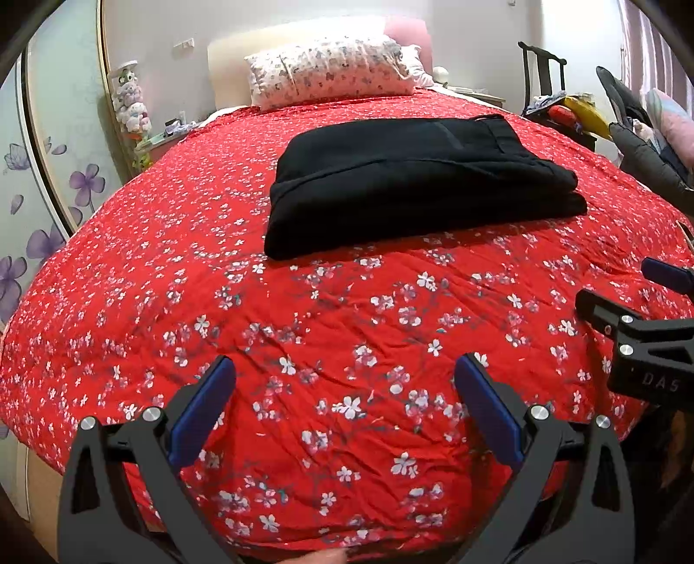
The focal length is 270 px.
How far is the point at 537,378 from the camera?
0.101 metres

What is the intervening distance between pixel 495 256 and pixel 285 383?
0.497ft

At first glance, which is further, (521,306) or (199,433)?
(521,306)

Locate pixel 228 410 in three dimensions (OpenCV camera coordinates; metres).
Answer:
(-0.057, 0.061, 0.109)

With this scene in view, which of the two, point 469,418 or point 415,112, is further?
point 415,112

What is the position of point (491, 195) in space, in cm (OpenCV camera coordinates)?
(10.8, -6.6, 16.9)

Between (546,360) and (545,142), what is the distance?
2.153 feet

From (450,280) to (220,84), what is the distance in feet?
6.433

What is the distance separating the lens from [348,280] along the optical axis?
153 millimetres

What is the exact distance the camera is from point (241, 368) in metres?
0.125

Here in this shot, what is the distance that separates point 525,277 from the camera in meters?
0.146

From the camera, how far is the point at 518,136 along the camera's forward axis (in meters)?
0.474

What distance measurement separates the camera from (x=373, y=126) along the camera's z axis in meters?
0.278

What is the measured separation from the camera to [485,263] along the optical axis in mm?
156

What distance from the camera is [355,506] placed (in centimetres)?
7.9

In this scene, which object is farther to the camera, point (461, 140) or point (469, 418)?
point (461, 140)

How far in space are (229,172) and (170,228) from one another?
17.8 centimetres
